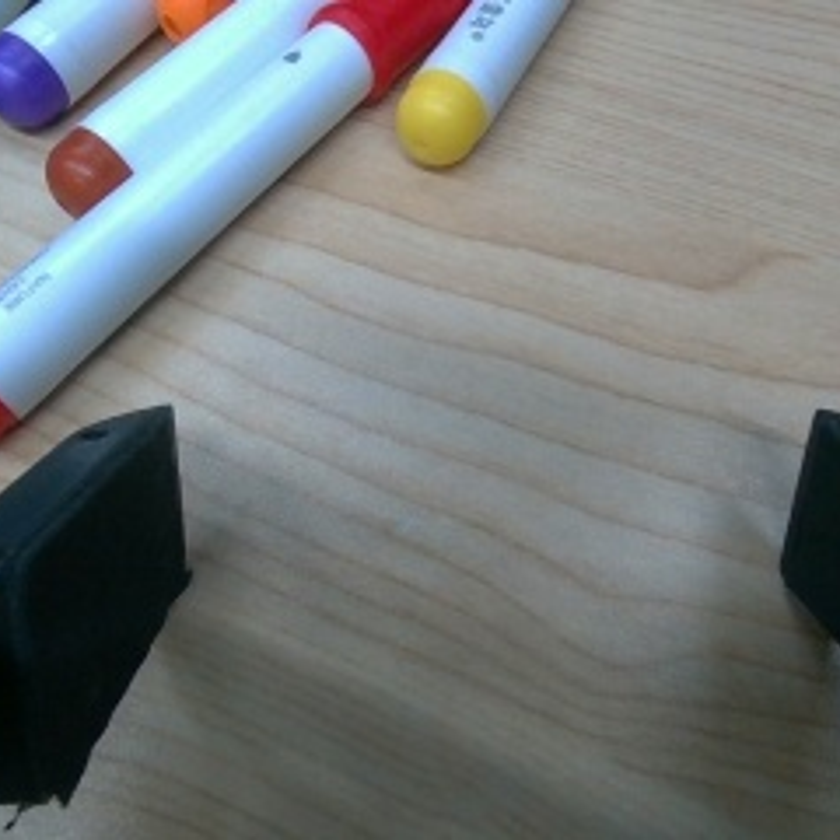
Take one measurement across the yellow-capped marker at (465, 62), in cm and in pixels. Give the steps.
Physical span ~ 1.4 cm
Edges: (441, 45), (510, 94)
Apparent span = sqrt((510 - 441)**2 + (94 - 45)**2) = 85 px
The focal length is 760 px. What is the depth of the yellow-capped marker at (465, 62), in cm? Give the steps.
Depth = focal length * physical span / apparent span = 760 * 1.4 / 85 = 12.5 cm
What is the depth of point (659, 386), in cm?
11.5
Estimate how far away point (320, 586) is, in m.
0.102
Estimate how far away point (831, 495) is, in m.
0.082
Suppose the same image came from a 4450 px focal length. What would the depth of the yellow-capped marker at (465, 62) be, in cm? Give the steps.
Depth = focal length * physical span / apparent span = 4450 * 1.4 / 85 = 73.3 cm
